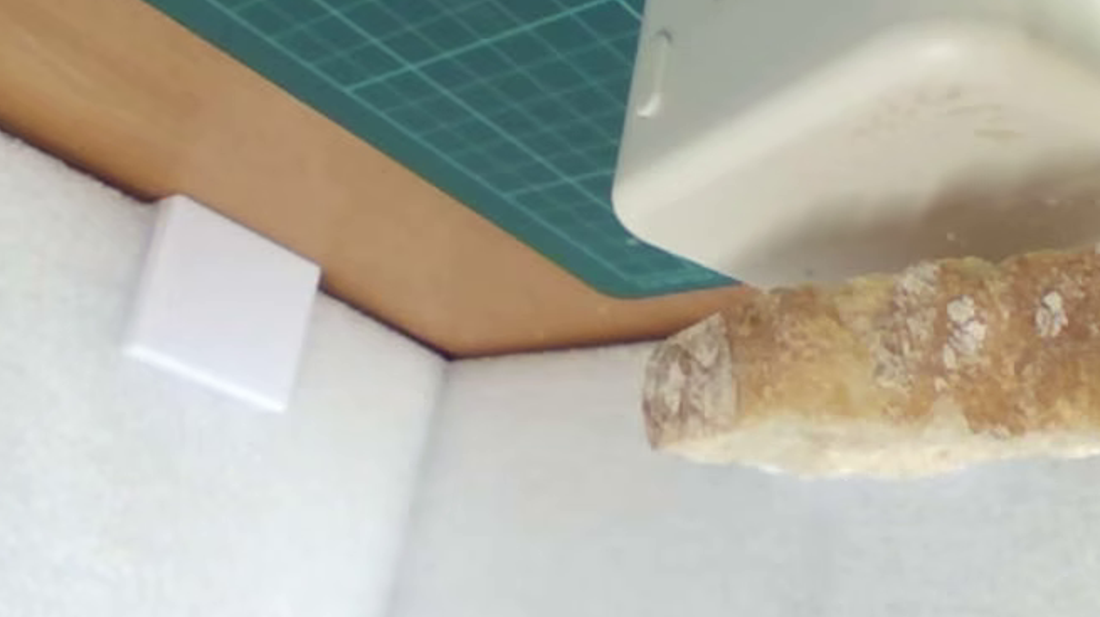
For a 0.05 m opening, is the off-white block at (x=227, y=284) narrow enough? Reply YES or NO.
NO
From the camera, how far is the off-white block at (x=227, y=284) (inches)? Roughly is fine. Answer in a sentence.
The off-white block at (x=227, y=284) lies at roughly 21 in from the camera.
